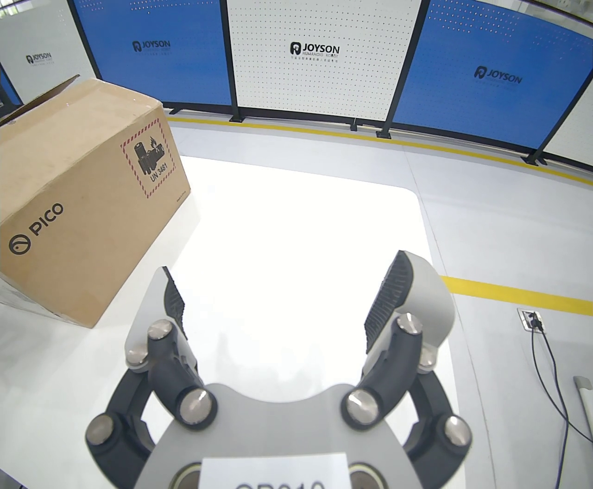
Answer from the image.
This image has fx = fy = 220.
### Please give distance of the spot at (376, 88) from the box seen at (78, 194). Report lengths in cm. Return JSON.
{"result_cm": 244.2}

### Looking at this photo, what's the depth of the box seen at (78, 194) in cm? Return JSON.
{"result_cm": 22.9}

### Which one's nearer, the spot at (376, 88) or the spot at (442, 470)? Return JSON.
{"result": "spot at (442, 470)"}

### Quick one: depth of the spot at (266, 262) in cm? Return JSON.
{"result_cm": 34.6}

